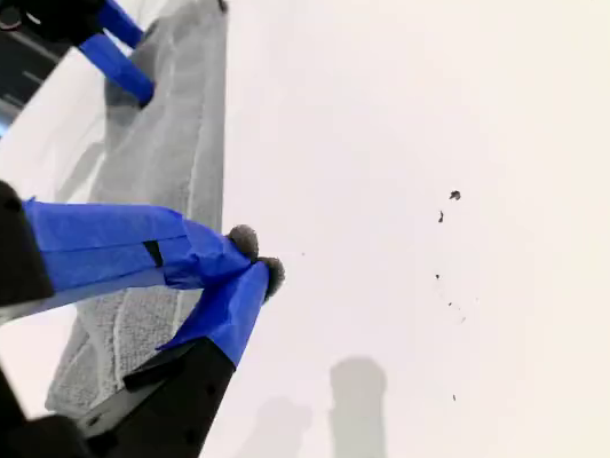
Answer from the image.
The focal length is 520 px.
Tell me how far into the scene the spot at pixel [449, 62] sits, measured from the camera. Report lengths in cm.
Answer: approx. 21 centimetres
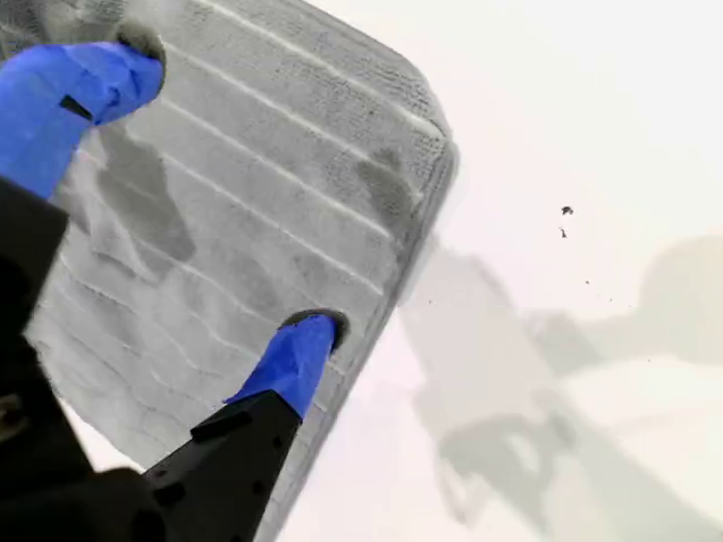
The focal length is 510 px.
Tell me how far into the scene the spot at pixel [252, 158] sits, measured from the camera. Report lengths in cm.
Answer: approx. 25 centimetres
